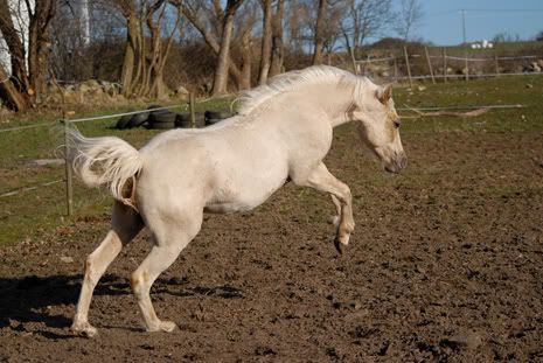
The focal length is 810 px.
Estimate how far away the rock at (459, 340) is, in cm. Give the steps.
Edges: (443, 339), (482, 342)
Actual size ~ 24.6 cm
Apparent size = sqrt((482 - 443)**2 + (342 - 339)**2) = 39 px
Distance from the camera = focal length * actual size / apparent size = 810 * 24.6 / 39 = 510.9 cm
